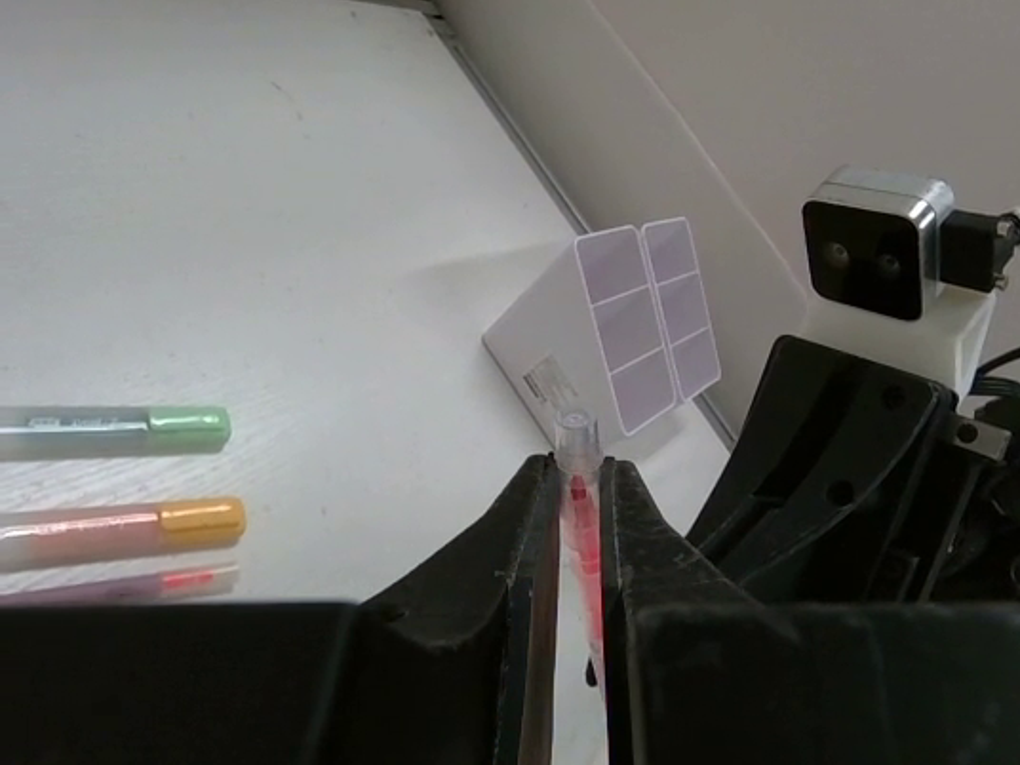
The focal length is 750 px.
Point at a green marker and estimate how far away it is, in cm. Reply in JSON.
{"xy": [35, 432], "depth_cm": 36.8}
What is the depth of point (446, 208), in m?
0.69
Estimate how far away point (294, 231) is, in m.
0.55
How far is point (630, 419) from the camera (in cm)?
62.7
